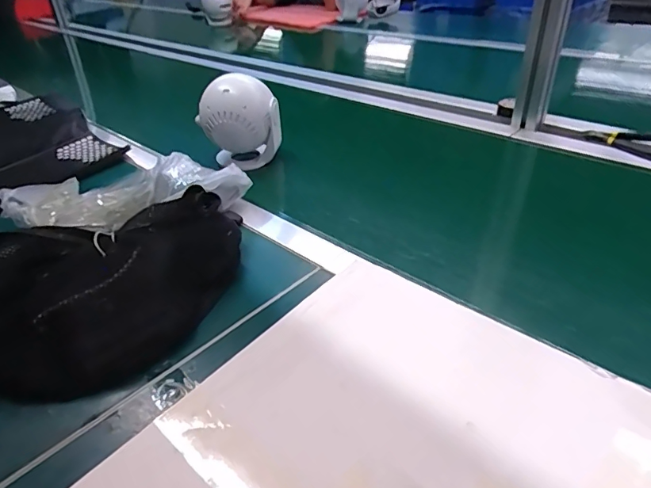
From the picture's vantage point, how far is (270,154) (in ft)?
2.373

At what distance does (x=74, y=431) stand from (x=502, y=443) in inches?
12.46

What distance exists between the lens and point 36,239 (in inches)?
15.46

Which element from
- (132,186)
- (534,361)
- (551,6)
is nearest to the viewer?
(534,361)

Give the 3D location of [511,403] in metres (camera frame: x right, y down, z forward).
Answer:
(0.139, 0.120, 0.358)

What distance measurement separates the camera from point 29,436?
0.343 m

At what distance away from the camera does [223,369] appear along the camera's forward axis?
391 mm

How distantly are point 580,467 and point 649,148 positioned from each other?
0.563 metres

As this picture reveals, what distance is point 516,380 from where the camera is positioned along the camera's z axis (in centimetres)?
37.6

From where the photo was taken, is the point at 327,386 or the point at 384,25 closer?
the point at 327,386

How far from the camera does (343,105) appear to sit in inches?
36.58

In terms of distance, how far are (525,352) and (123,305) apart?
34.6cm

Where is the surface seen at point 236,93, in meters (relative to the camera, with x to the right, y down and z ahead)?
(-0.127, -0.215, 0.652)

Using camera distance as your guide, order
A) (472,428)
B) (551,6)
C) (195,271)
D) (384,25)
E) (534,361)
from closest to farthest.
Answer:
(472,428) → (534,361) → (195,271) → (551,6) → (384,25)

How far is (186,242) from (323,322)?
5.97 inches

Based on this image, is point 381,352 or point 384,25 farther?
point 384,25

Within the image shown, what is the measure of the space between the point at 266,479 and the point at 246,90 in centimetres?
51.8

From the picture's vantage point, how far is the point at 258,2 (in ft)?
6.072

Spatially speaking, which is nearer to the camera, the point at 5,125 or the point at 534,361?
the point at 534,361

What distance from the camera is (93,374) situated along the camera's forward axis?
377mm

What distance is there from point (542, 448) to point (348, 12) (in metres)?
1.586

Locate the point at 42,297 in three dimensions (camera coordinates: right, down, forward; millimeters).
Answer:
(-242, 46, 381)

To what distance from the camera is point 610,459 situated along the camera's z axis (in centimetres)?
32.4
